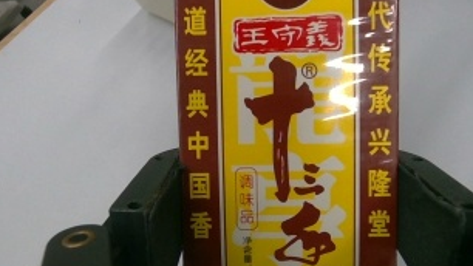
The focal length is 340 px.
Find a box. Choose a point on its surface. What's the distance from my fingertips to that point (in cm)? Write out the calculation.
Where the fingertips would meet: pixel (279, 175), depth ~ 11.4 cm
Box: pixel (288, 31), depth ~ 7.9 cm
Forward = object depth - fingertip depth = 7.9 - 11.4 = -3.5 cm
Right of the fingertips ~ -0.1 cm
Down from the fingertips ~ -3.6 cm
Straight-line distance = sqrt(forward**2 + right**2 + down**2) = sqrt((-3.5)**2 + (-0.1)**2 + (-3.6)**2) = 5.0 cm
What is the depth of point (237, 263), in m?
0.084
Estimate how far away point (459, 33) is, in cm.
19.9
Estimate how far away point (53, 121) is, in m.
0.266
